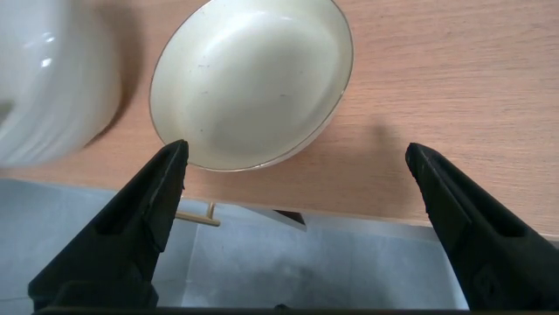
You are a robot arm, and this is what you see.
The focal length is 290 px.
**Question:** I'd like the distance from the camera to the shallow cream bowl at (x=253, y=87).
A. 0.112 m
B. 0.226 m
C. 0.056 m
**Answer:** B

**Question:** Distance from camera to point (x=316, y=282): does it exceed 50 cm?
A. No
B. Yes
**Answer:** B

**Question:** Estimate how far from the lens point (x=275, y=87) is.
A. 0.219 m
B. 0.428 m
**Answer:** A

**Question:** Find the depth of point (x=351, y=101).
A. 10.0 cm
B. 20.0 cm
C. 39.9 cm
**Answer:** B

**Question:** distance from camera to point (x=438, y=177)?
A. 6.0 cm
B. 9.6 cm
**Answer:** B

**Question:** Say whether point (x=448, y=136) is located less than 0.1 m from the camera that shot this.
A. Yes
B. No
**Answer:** B

